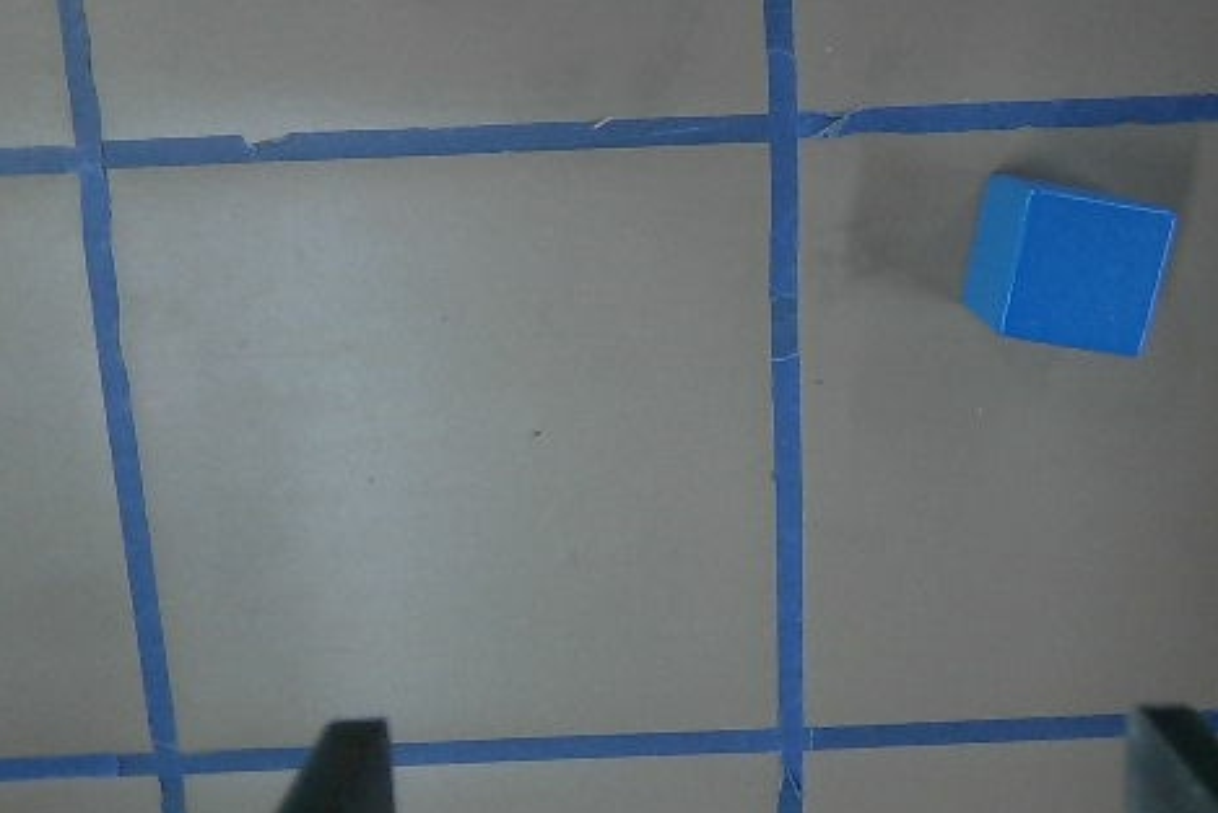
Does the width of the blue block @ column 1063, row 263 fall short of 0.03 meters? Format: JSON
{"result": false}
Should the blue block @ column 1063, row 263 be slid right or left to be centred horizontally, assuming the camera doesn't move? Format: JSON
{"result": "left"}
